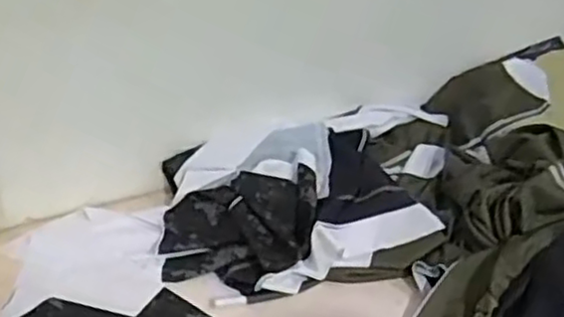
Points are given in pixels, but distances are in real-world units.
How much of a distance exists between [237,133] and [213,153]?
6.3 centimetres

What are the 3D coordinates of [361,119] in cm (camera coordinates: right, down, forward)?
(11.5, -5.5, 102.5)

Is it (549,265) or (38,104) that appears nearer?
(549,265)

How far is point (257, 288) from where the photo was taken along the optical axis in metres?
0.81

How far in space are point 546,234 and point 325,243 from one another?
252mm

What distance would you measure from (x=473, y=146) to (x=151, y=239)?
48.7 cm

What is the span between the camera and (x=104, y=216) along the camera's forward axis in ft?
2.97

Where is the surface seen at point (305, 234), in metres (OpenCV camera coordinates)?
(0.028, 0.094, 0.844)

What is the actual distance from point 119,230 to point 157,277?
99 mm

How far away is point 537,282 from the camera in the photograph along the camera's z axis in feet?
2.46

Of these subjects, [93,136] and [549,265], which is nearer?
[549,265]

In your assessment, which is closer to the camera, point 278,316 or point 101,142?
point 278,316

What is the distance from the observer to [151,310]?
31.02 inches

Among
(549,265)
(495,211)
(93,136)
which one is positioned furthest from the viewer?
(93,136)

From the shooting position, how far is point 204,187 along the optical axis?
933 mm

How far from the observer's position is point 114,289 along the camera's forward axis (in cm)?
80.8

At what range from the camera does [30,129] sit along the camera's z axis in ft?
2.89

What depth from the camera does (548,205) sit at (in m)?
0.83

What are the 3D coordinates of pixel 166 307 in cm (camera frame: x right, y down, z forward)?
(-13.7, 17.7, 79.5)

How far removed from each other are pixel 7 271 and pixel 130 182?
0.22 m

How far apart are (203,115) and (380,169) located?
0.26 meters

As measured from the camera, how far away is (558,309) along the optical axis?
0.74m

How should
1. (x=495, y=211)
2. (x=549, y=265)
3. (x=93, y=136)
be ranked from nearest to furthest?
(x=549, y=265)
(x=495, y=211)
(x=93, y=136)
